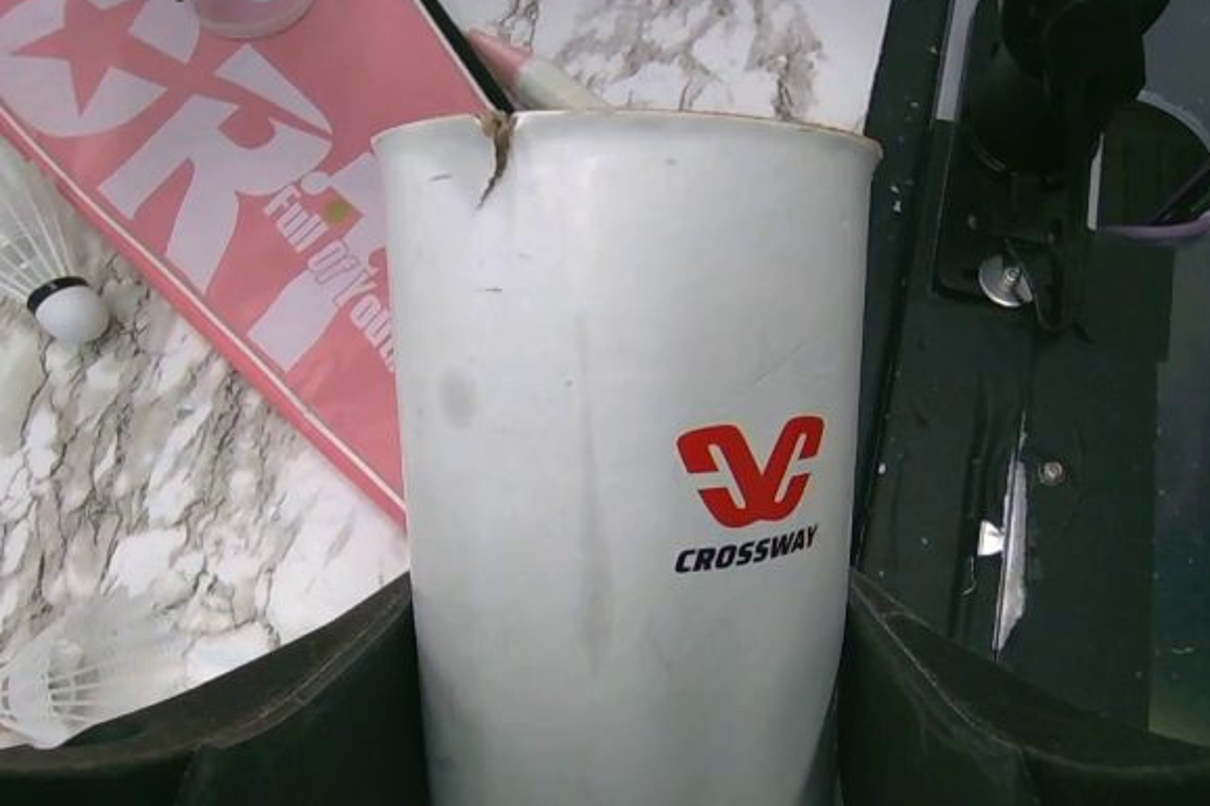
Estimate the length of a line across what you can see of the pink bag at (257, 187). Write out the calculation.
Actual size ≈ 18.5 cm
Endpoints: (159, 287), (428, 17)
Size in pixels = √((428 − 159)² + (287 − 17)²) = 381 px
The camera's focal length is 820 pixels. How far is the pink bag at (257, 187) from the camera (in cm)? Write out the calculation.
Distance from the camera = focal length × actual size ÷ size in pixels = 820 × 18.5 ÷ 381 = 39.8 cm
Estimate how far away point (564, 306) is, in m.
0.08
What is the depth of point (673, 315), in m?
0.08
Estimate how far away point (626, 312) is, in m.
0.08
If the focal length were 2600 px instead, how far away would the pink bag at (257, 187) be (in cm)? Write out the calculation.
Distance from the camera = focal length × actual size ÷ size in pixels = 2600 × 18.5 ÷ 381 = 126.2 cm
